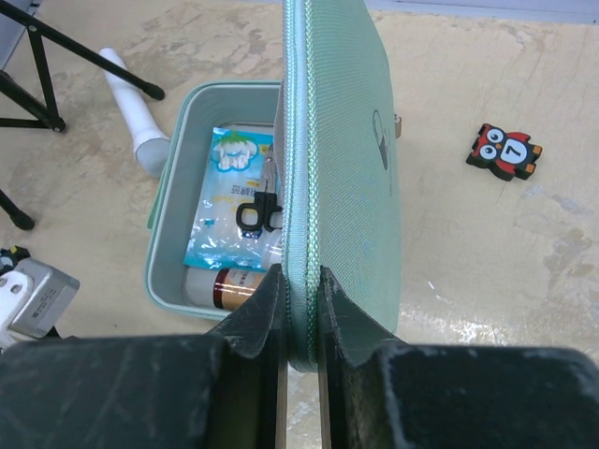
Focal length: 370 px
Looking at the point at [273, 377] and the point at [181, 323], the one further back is the point at [181, 323].
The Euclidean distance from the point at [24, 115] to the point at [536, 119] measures 27.7 inches.
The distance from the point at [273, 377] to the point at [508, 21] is 23.1 inches.
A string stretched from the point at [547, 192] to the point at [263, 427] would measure 17.6 inches.
